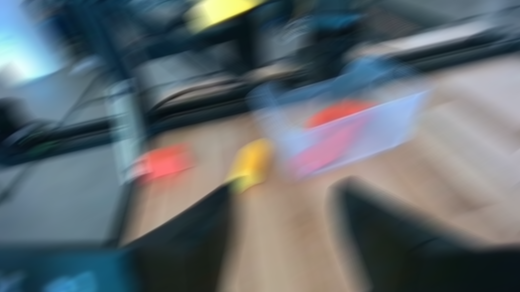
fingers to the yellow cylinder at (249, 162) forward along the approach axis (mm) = 224
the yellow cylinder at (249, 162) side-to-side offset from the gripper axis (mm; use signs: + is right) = -29
